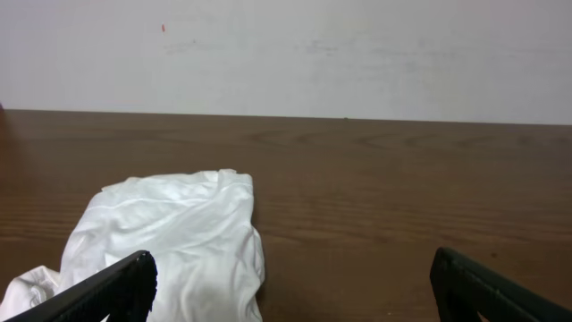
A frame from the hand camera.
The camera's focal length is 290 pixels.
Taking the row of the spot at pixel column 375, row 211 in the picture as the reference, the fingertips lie below it.
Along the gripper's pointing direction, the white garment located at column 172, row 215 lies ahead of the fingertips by 158 mm.
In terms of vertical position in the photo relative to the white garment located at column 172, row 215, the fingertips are further down.
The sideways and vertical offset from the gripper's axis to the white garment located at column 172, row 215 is 112 mm to the left and 98 mm down.
